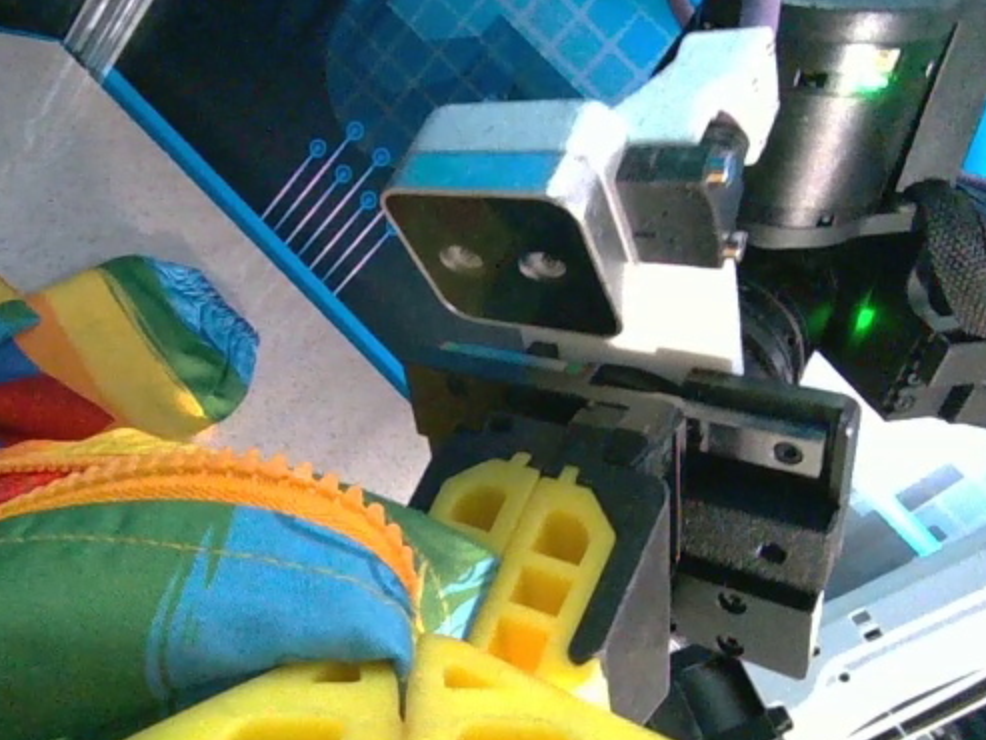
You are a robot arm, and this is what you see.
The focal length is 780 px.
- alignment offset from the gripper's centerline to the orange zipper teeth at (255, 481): Left 1.8cm, up 2.1cm.
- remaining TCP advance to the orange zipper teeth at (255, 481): 1.2cm.
